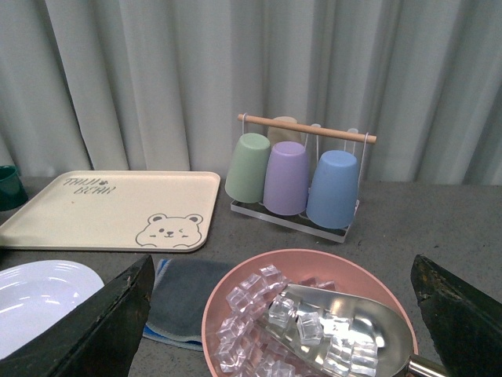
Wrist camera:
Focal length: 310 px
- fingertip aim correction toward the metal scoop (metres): 0.05 to the right, 0.19 down
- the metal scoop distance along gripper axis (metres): 0.12
